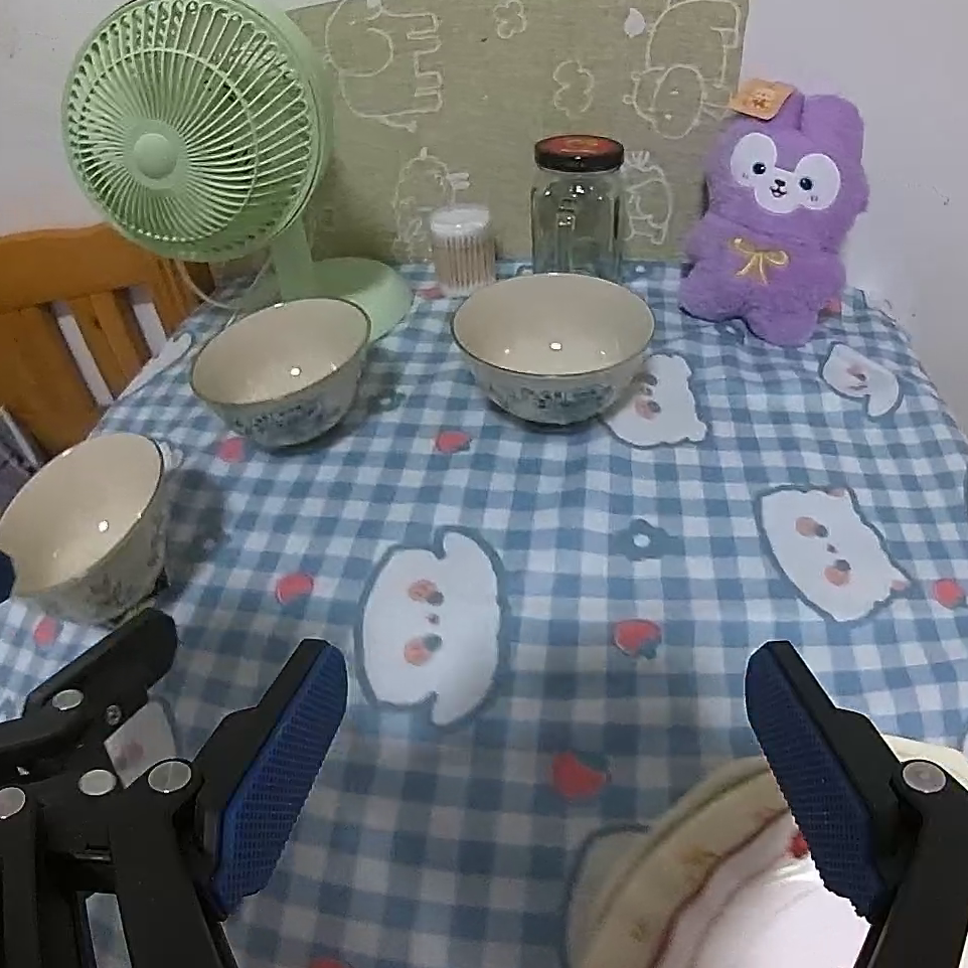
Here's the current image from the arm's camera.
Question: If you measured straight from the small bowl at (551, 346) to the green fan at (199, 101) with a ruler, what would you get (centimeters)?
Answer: Roughly 28.9 cm.

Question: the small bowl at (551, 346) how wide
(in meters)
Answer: Approximately 0.115 m.

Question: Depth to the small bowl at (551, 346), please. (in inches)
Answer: Looks like 16.5 in.

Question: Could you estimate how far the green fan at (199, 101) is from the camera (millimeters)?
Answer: I'd say 276 mm.

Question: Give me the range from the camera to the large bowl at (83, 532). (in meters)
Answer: The large bowl at (83, 532) sits about 0.310 m away.

